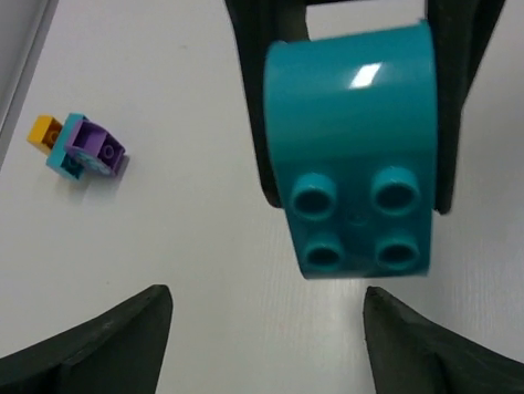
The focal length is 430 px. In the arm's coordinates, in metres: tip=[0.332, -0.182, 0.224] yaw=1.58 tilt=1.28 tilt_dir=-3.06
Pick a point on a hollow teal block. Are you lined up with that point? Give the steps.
Hollow teal block: pixel (350, 104)
Spot straight below the gripper: (341, 370)
Offset right in the image ~ 0.038 m
Offset up in the image ~ 0.014 m
Image right, in the arm's axes = (cos(yaw), sin(yaw)) = (cos(1.58), sin(1.58)) = (-0.009, 1.000)
Image up, in the arm's axes = (-sin(yaw), cos(yaw)) = (-1.000, -0.009)
Move = offset right * image right + offset up * image up = 0.038 * (-0.009, 1.000) + 0.014 * (-1.000, -0.009) = (-0.014, 0.038) m
Goal = tip + move = (0.332, -0.182) + (-0.014, 0.038) = (0.318, -0.144) m
Length of the move = sqrt((-0.014)**2 + 0.038**2) = 0.040 m
Lined up (within 0.02 m)? 0.040 >= 0.02, so no
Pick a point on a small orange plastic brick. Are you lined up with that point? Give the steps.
Small orange plastic brick: pixel (43, 133)
Spot straight below the gripper: (341, 370)
Offset right in the image ~ -0.278 m
Offset up in the image ~ 0.233 m
Image right, in the arm's axes = (cos(yaw), sin(yaw)) = (cos(1.58), sin(1.58)) = (-0.009, 1.000)
Image up, in the arm's axes = (-sin(yaw), cos(yaw)) = (-1.000, -0.009)
Move = offset right * image right + offset up * image up = -0.278 * (-0.009, 1.000) + 0.233 * (-1.000, -0.009) = (-0.230, -0.280) m
Goal = tip + move = (0.332, -0.182) + (-0.230, -0.280) = (0.102, -0.462) m
Length of the move = sqrt((-0.230)**2 + (-0.280)**2) = 0.362 m
Lined up (within 0.02 m)? 0.362 >= 0.02, so no
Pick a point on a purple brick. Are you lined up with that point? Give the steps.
Purple brick: pixel (91, 144)
Spot straight below the gripper: (341, 370)
Offset right in the image ~ -0.230 m
Offset up in the image ~ 0.220 m
Image right, in the arm's axes = (cos(yaw), sin(yaw)) = (cos(1.58), sin(1.58)) = (-0.009, 1.000)
Image up, in the arm's axes = (-sin(yaw), cos(yaw)) = (-1.000, -0.009)
Move = offset right * image right + offset up * image up = -0.230 * (-0.009, 1.000) + 0.220 * (-1.000, -0.009) = (-0.218, -0.232) m
Goal = tip + move = (0.332, -0.182) + (-0.218, -0.232) = (0.114, -0.414) m
Length of the move = sqrt((-0.218)**2 + (-0.232)**2) = 0.318 m
Lined up (within 0.02 m)? 0.318 >= 0.02, so no
